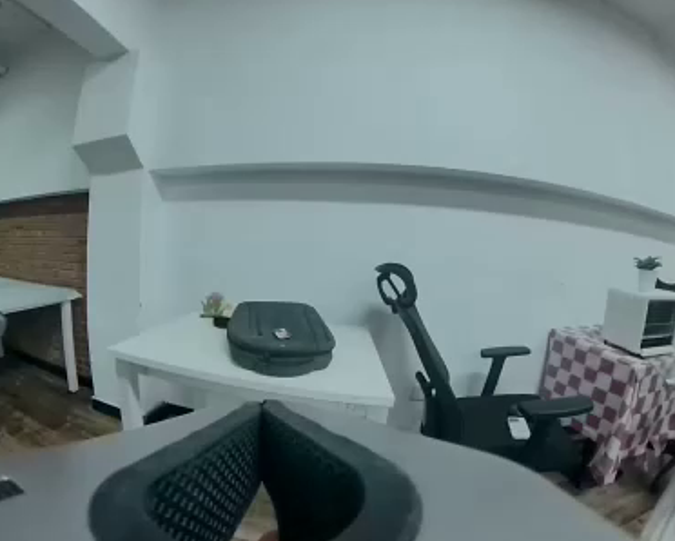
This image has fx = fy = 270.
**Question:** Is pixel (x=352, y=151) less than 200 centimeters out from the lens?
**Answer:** yep

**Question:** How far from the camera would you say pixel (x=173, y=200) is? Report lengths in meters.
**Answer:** approx. 1.289 meters

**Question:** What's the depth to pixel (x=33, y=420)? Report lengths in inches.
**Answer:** approx. 32.8 inches

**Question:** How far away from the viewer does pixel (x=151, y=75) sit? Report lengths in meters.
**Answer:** approx. 1.024 meters

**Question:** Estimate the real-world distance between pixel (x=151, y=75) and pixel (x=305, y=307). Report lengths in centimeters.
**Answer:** approx. 142.5 centimeters

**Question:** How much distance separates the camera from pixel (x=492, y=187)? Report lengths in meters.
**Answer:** approx. 1.385 meters

